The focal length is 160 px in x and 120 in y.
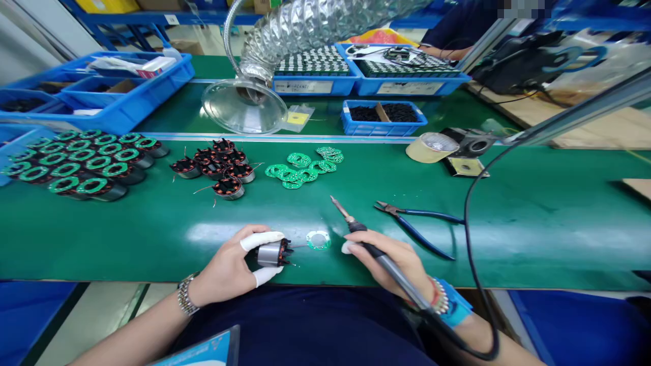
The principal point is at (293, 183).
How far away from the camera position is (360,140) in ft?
1.435

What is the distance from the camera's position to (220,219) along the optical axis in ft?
1.020

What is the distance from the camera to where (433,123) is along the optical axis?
771 millimetres

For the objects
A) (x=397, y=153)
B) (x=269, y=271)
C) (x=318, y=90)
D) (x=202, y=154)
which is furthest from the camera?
(x=318, y=90)

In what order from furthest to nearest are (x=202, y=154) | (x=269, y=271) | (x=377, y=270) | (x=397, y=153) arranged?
(x=397, y=153), (x=202, y=154), (x=269, y=271), (x=377, y=270)

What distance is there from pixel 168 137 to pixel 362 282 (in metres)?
0.589

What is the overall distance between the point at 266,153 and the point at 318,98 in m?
0.419

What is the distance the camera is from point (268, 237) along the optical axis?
0.683 feet

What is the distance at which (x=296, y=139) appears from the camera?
1.417 feet

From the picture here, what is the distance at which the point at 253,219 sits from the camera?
0.300m

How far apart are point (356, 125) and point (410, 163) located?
18.4cm

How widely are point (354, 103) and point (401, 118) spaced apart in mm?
145

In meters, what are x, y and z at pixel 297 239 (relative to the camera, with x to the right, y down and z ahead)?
(0.007, 0.129, 0.275)

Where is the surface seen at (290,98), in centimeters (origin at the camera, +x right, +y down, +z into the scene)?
(-1.0, -41.5, 59.4)

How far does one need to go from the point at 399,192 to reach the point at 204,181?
418 mm

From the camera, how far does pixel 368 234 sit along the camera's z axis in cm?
18.7

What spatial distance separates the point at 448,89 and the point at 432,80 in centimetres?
8.8

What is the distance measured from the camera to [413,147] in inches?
15.11

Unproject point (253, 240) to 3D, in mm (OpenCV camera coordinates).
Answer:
(-50, 96, 202)

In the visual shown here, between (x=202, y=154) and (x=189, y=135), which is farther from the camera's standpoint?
(x=189, y=135)

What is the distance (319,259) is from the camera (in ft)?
0.836

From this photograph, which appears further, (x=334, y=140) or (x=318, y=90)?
(x=318, y=90)
